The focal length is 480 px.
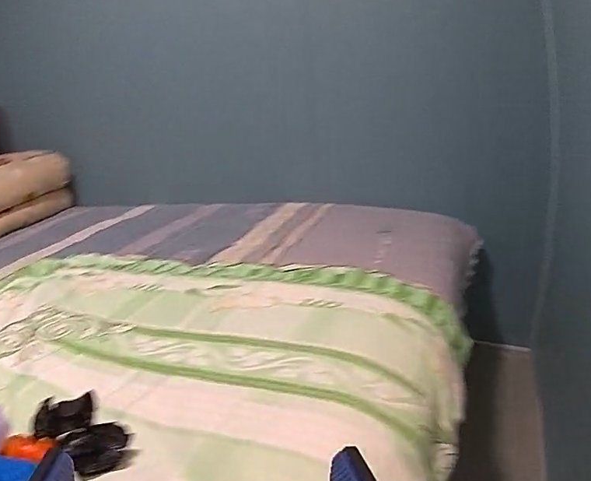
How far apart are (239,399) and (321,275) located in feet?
1.619

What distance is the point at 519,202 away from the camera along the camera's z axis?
1.536 metres

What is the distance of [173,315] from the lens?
2.432ft

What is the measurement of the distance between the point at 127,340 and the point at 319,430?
369 mm

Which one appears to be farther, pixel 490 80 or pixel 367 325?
pixel 490 80

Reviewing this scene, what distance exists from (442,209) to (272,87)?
0.756 m

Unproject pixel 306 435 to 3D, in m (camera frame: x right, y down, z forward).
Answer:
(0.015, 0.183, 0.429)

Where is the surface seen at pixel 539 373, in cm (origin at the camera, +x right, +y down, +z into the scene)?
(82.6, 39.0, 139.4)

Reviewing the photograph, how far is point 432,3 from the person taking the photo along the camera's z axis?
1.464 meters

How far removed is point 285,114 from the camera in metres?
1.762

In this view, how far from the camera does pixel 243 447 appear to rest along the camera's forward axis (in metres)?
0.418

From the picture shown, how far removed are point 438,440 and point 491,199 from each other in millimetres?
1234

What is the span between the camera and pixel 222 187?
1.931 metres

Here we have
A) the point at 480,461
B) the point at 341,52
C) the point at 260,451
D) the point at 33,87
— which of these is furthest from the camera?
the point at 33,87

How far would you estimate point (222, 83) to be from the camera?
180.9 cm

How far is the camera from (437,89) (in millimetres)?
1545

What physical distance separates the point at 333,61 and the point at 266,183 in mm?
546

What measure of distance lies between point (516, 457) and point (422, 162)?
0.996 m

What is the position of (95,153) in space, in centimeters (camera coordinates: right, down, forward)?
(-91.9, -43.8, 209.7)

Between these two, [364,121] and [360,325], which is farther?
[364,121]

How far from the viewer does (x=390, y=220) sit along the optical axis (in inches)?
58.91

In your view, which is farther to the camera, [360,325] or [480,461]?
[480,461]

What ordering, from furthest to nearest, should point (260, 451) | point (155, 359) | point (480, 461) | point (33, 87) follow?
point (33, 87)
point (480, 461)
point (155, 359)
point (260, 451)
